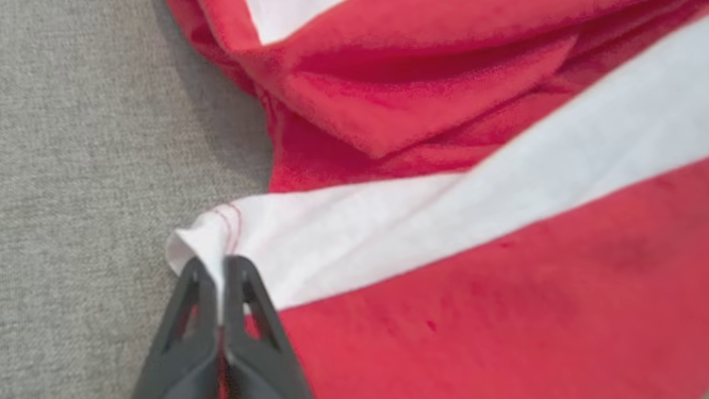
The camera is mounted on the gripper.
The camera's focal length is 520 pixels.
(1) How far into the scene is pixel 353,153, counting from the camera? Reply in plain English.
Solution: In camera coordinates, pixel 353,153 has a depth of 0.136 meters.
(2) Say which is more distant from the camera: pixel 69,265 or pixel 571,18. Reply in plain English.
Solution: As for pixel 69,265 and pixel 571,18, the farther away is pixel 571,18.
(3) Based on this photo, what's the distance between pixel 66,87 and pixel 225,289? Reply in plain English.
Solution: Pixel 225,289 lies at a distance from pixel 66,87 of about 0.087 meters.
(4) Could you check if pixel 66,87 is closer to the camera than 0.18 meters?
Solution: Yep
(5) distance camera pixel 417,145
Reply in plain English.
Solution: The estimated depth of pixel 417,145 from the camera is 0.138 meters.
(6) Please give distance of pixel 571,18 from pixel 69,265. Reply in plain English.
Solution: The vector from pixel 571,18 to pixel 69,265 has a length of 0.139 meters.
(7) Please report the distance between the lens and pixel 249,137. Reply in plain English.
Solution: From the viewpoint of this photo, pixel 249,137 is 0.146 meters away.
